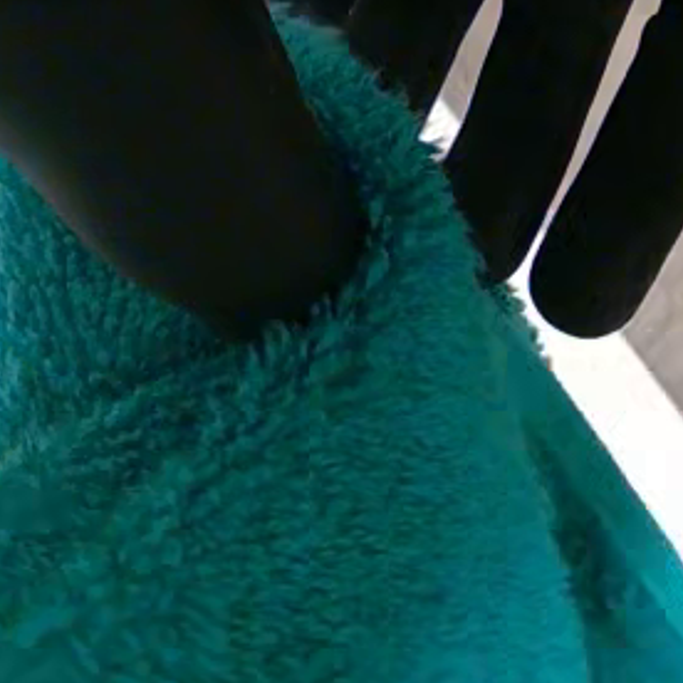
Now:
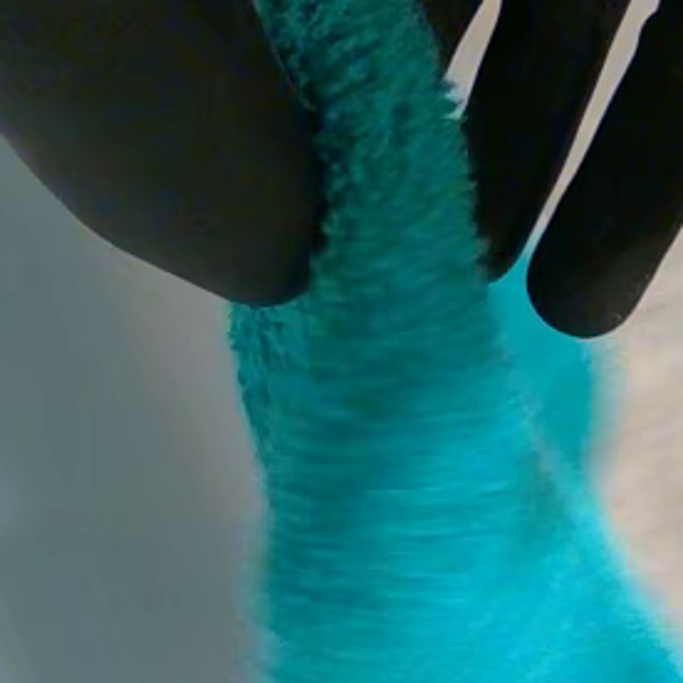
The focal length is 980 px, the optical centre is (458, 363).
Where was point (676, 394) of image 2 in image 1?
out of view
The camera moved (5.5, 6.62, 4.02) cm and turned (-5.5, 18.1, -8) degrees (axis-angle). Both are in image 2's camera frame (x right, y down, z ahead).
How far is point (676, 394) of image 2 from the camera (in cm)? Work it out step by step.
Same point in image 1: out of view, so can't triangulate
Depth: about 56.0 cm
